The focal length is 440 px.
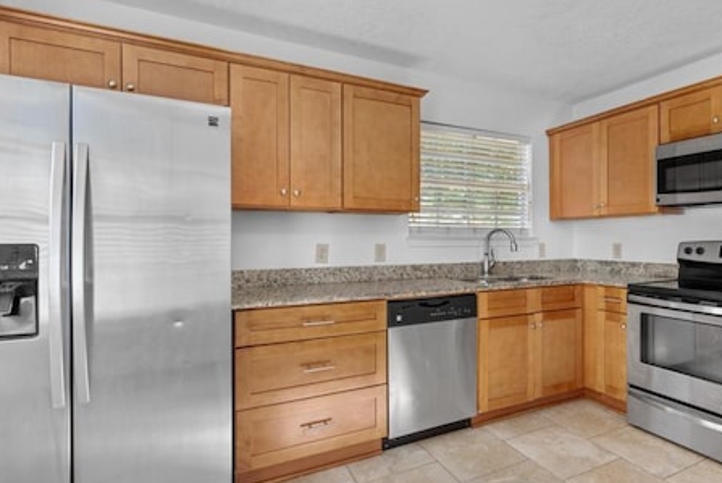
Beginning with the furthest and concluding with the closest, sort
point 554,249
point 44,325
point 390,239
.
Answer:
point 554,249
point 390,239
point 44,325

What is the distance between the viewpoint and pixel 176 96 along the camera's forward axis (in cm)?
238

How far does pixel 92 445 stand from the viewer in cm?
186

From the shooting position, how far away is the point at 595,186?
3.39 m

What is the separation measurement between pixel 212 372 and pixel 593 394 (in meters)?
2.68

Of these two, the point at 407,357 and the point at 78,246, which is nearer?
the point at 78,246

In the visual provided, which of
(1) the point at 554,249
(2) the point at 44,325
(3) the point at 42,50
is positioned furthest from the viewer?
(1) the point at 554,249

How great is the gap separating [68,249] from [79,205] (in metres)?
0.17

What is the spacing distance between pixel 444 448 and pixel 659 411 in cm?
134

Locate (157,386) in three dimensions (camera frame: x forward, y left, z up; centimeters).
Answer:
(194, 82, -60)

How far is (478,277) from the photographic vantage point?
138 inches

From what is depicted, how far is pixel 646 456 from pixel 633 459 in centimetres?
9

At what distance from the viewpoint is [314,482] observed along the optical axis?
2336mm

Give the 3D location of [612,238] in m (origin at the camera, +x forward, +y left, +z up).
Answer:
(3.59, -2.17, 0.03)

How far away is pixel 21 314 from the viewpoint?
180cm

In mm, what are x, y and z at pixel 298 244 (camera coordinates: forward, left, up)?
(2988, 393, -21)

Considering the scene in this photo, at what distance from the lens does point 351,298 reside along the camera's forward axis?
96.1 inches

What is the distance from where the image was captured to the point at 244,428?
2.25m

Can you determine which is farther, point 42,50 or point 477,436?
point 477,436

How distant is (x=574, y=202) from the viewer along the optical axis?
141 inches

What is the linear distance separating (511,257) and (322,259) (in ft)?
5.54

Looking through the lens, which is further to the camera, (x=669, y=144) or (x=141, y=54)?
(x=669, y=144)

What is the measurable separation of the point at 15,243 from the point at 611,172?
140 inches
